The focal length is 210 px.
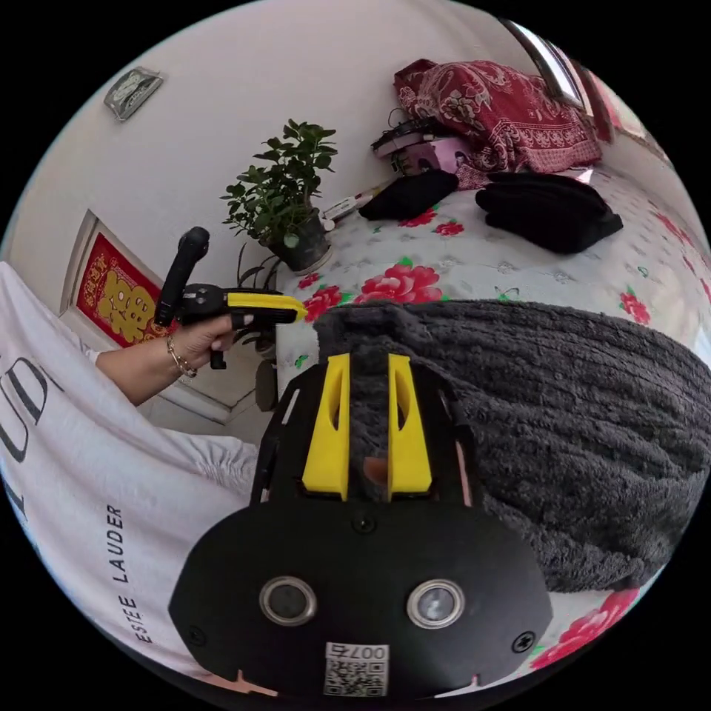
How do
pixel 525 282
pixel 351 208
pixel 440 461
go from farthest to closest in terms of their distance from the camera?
1. pixel 351 208
2. pixel 525 282
3. pixel 440 461

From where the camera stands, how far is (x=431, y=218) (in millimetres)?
478

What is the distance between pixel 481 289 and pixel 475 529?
36.1cm

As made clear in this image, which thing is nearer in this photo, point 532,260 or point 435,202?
point 532,260

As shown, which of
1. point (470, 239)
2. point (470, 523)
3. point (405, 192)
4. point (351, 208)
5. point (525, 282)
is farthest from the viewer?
point (351, 208)

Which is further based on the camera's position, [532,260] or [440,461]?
[532,260]

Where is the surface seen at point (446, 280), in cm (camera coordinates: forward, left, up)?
(34.9, -16.6, 15.4)

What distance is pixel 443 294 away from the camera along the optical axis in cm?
33.8

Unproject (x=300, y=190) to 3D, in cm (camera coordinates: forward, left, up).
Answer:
(42.6, 15.2, 45.4)

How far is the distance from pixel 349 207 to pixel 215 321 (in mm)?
814

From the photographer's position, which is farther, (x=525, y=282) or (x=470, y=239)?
(x=470, y=239)

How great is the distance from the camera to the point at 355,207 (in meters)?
0.733

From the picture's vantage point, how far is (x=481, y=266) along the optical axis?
327mm

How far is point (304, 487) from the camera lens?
61 mm

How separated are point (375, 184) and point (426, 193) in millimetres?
400

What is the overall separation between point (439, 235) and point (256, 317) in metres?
0.451

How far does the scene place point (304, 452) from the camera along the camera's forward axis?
0.225 ft

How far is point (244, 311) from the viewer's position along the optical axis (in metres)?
0.216

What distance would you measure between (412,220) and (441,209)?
97 millimetres

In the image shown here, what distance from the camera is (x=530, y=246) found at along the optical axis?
293 millimetres

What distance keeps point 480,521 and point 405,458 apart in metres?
0.032

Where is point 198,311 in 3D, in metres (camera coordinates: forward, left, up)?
(0.179, 0.170, 0.055)

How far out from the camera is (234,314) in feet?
0.688
